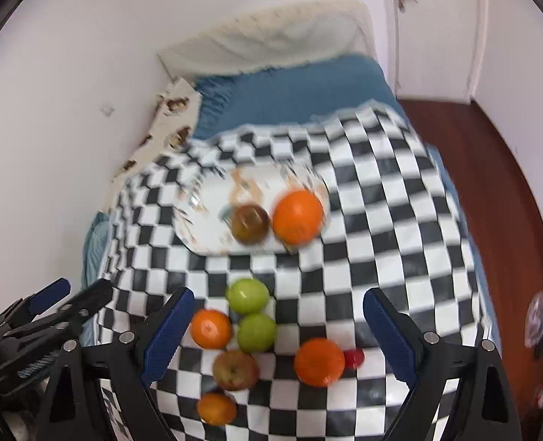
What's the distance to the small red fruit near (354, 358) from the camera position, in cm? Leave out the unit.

21

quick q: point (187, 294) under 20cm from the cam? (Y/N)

Y

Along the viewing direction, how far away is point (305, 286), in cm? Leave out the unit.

30

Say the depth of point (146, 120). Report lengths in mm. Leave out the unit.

1233

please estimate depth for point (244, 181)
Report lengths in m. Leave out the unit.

0.39

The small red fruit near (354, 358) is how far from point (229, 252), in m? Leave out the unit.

0.24

